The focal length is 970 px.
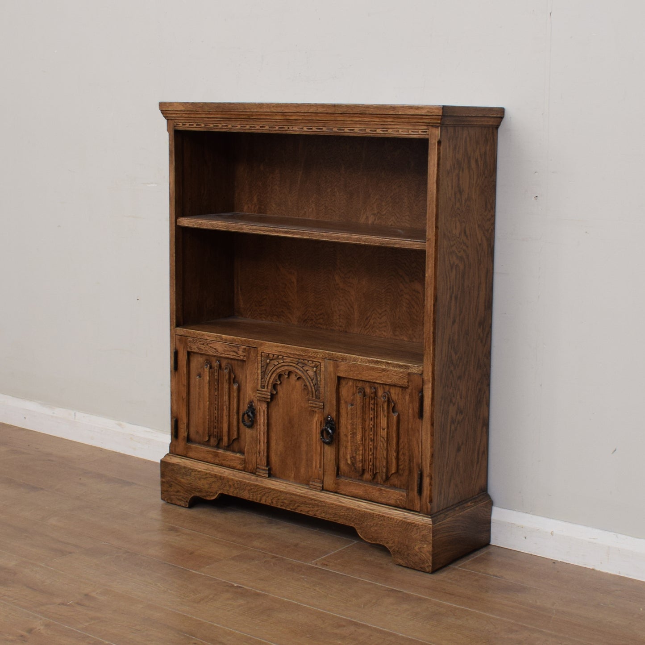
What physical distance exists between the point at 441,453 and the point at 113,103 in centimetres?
215

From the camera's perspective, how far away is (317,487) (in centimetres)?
329

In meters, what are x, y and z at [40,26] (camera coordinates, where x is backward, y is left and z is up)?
(-4.33, 1.26, 1.33)

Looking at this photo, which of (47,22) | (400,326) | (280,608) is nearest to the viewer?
(280,608)

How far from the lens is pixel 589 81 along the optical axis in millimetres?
2965

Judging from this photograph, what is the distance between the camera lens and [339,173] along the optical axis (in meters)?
3.48

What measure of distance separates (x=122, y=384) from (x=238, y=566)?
1.49 m

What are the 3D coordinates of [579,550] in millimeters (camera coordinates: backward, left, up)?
(-3131, -833, -739)

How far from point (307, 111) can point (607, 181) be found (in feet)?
3.15

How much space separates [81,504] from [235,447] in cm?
63

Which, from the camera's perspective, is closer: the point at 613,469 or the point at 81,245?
the point at 613,469

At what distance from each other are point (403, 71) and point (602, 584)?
1810 millimetres

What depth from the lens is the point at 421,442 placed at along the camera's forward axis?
3033 millimetres

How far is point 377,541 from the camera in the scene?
3.13m

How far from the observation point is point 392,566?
3.10 metres

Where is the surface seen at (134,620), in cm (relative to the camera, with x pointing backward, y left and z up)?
(-270, 53, -83)

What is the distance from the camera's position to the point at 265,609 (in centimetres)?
277

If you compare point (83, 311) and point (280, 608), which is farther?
point (83, 311)

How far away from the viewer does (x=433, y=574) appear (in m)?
3.04

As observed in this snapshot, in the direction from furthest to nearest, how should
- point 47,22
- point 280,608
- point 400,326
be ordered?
1. point 47,22
2. point 400,326
3. point 280,608

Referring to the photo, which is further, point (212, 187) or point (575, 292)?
point (212, 187)

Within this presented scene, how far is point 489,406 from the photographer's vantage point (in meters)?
3.28

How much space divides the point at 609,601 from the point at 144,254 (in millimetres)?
2343
